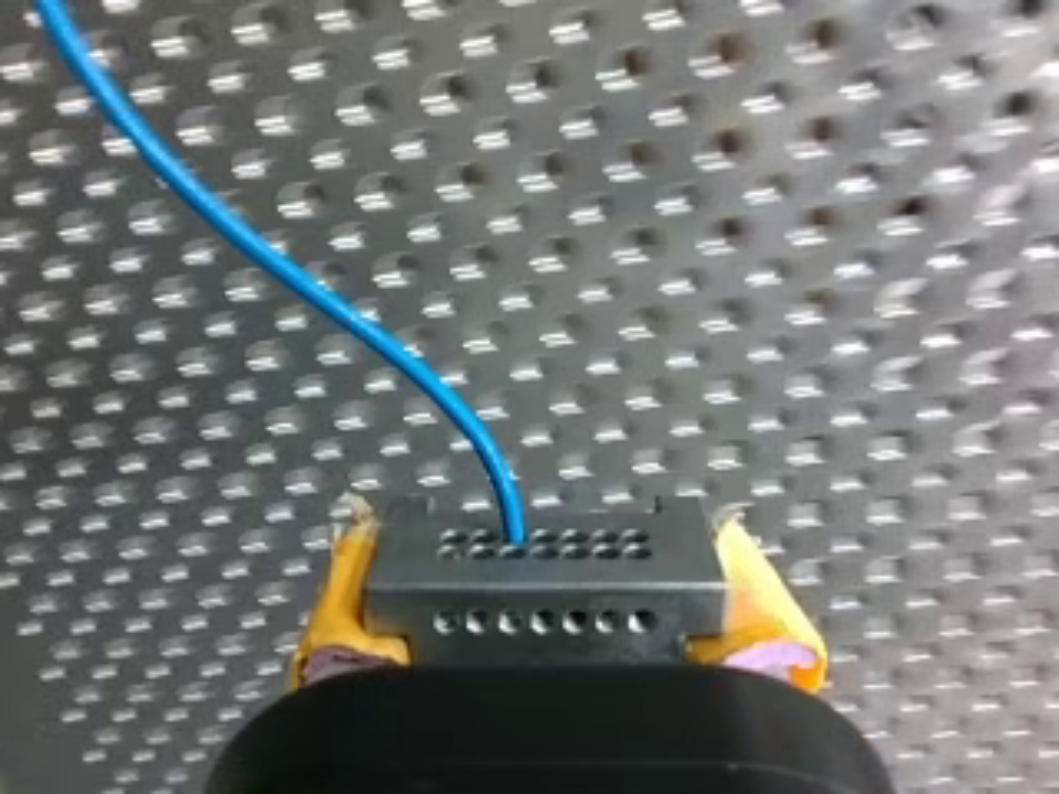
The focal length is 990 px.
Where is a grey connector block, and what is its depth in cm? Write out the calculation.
Location: (587, 597)
Edges: (368, 582), (723, 582)
Size in pixels = 723 - 368 = 355 px
Physical size ≈ 4.0 cm
Depth = focal length · physical size / size in pixels = 990 · 4.0 / 355 = 11.2 cm
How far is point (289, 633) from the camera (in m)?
0.318
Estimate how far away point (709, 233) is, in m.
0.234
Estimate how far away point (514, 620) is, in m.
0.115
